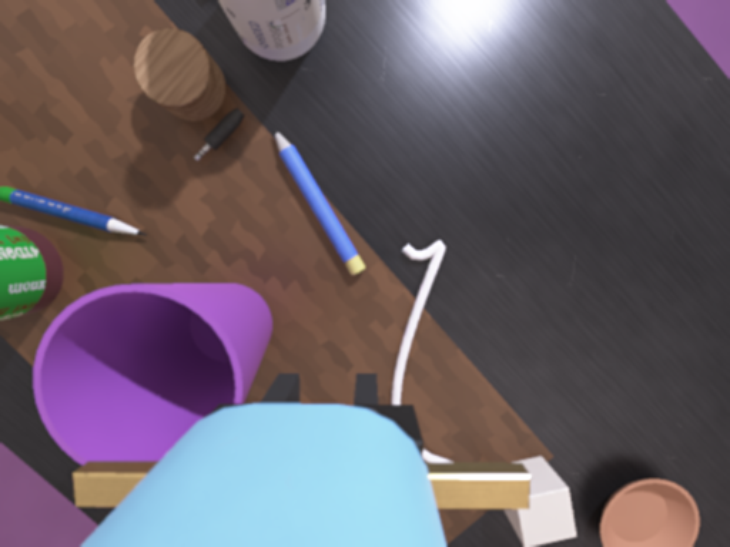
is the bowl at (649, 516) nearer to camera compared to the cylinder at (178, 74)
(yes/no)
No
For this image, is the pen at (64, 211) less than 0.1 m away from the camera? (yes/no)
No
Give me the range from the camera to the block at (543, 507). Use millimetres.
Approx. 245 mm
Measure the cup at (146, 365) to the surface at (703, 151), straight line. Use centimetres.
Approx. 40.8 cm
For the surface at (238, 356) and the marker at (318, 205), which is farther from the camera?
The marker at (318, 205)
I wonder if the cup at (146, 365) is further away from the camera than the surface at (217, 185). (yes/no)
No
